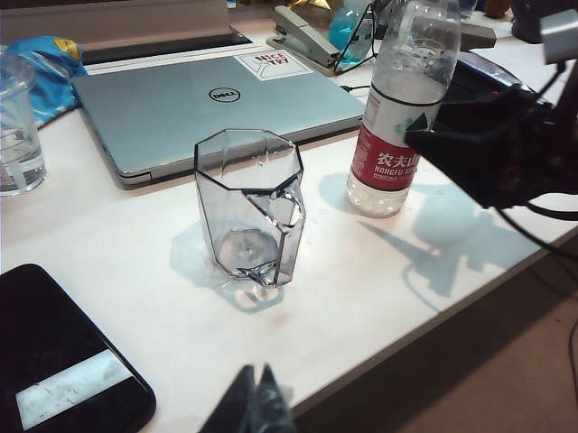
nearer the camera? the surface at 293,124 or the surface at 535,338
the surface at 293,124
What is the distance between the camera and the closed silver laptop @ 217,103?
51.0cm
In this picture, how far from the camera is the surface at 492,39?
79.5cm
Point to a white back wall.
no white back wall visible
